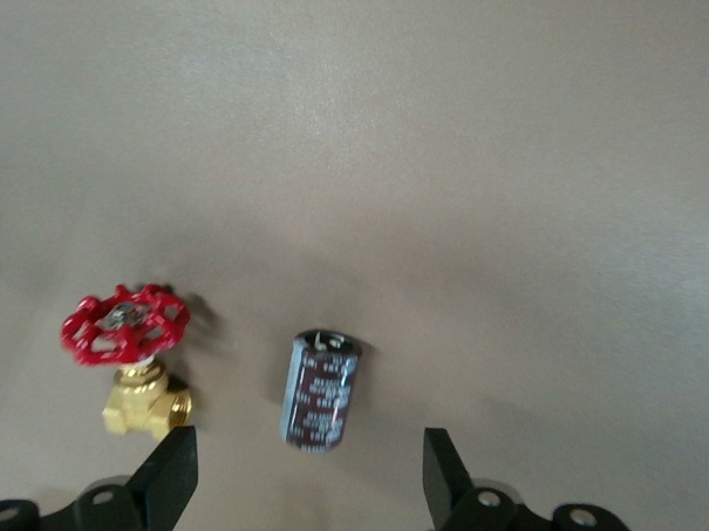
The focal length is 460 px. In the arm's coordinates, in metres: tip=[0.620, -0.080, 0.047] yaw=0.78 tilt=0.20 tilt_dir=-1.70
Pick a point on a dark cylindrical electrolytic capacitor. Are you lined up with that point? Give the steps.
Dark cylindrical electrolytic capacitor: at (325, 360)
Going straight down, the gripper lands at: (323, 419)
Gap right in the image ≈ 0.001 m
Gap up in the image ≈ 0.027 m
Image right, in the arm's axes = (cos(yaw), sin(yaw)) = (cos(0.78), sin(0.78)) = (0.711, 0.703)
Image up, in the arm's axes = (-sin(yaw), cos(yaw)) = (-0.703, 0.711)
Move = gap right × image right + gap up × image up = 0.001 × (0.711, 0.703) + 0.027 × (-0.703, 0.711) = (-0.018, 0.020) m
New position = tip + move = (0.620, -0.080) + (-0.018, 0.020) = (0.602, -0.060) m
Length of the move = √((-0.018)² + 0.020²) = 0.027 m
Lined up (within 0.02 m)? 0.027 ≥ 0.02, so no
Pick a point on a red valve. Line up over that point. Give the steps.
Red valve: at (129, 327)
Going straight down, the gripper lands at: (323, 419)
Gap right in the image ≈ -0.078 m
Gap up in the image ≈ 0.042 m
Image right, in the arm's axes = (cos(yaw), sin(yaw)) = (cos(0.78), sin(0.78)) = (0.711, 0.703)
Image up, in the arm's axes = (-sin(yaw), cos(yaw)) = (-0.703, 0.711)
Move = gap right × image right + gap up × image up = -0.078 × (0.711, 0.703) + 0.042 × (-0.703, 0.711) = (-0.085, -0.025) m
New position = tip + move = (0.620, -0.080) + (-0.085, -0.025) = (0.535, -0.105) m
Length of the move = √((-0.085)² + (-0.025)²) = 0.089 m
Lined up before moving (within 0.02 m)? 0.089 ≥ 0.02, so no
